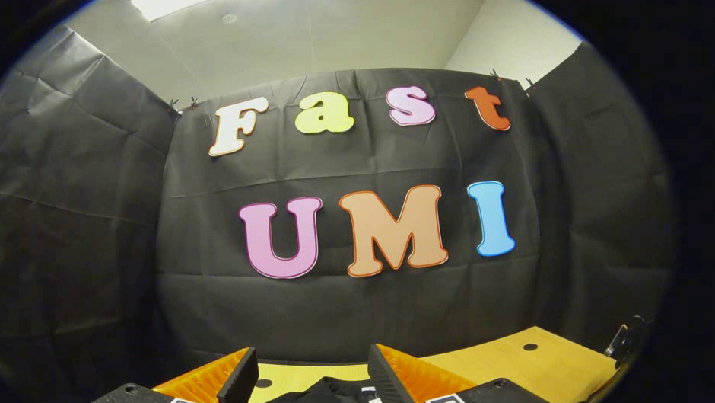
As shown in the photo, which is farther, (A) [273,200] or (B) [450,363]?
(A) [273,200]

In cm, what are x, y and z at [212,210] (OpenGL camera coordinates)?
(-53.4, -2.5, -77.8)

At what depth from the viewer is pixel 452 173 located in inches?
30.57

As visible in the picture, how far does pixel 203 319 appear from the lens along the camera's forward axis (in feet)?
2.05

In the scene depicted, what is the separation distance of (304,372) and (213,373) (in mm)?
630

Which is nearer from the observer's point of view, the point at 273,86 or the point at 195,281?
the point at 195,281

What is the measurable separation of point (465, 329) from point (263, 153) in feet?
3.27

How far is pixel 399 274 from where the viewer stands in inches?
27.17

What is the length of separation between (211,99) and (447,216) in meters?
1.25

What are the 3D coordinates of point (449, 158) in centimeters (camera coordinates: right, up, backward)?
(32.4, 17.7, -79.2)

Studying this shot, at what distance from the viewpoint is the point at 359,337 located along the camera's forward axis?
25.07 inches

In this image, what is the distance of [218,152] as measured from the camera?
867 mm

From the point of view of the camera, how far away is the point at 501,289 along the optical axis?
627mm

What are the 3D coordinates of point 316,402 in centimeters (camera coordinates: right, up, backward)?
(-6.1, -48.3, -33.8)

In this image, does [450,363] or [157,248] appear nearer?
[450,363]

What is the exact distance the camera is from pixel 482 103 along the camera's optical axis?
2.847ft

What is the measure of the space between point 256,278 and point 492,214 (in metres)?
0.81

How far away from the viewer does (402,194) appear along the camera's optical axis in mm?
758

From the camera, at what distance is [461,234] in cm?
72.1

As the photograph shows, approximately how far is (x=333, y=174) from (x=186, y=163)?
669mm

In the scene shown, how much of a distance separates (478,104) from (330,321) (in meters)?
1.10
